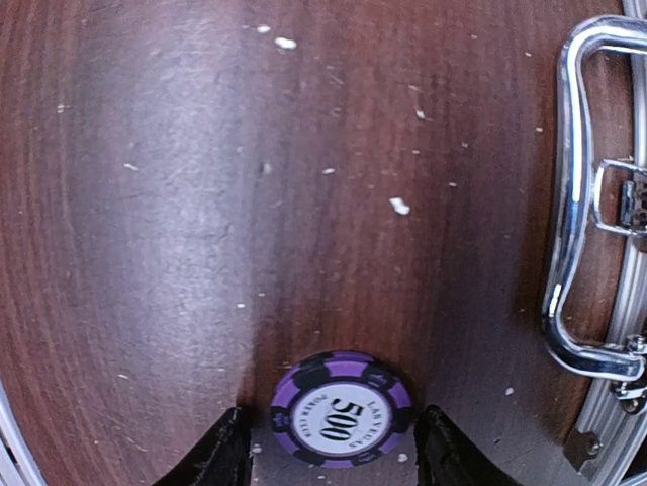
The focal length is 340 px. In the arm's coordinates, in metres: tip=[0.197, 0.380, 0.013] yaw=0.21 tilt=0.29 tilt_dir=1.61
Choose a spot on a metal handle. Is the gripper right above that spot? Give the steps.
Metal handle: at (598, 361)
Going straight down, the gripper lands at: (334, 424)
Gap right in the image ≈ 0.075 m
Gap up in the image ≈ 0.021 m
Image right, in the arm's axes = (cos(yaw), sin(yaw)) = (cos(0.21), sin(0.21)) = (0.978, 0.208)
Image up, in the arm's axes = (-sin(yaw), cos(yaw)) = (-0.208, 0.978)
Move = gap right · image right + gap up · image up = 0.075 · (0.978, 0.208) + 0.021 · (-0.208, 0.978) = (0.069, 0.036) m
Goal = tip + move = (0.197, 0.380) + (0.069, 0.036) = (0.266, 0.416) m
Length of the move = √(0.069² + 0.036²) = 0.078 m
Lined up (within 0.02 m)? 0.078 ≥ 0.02, so no
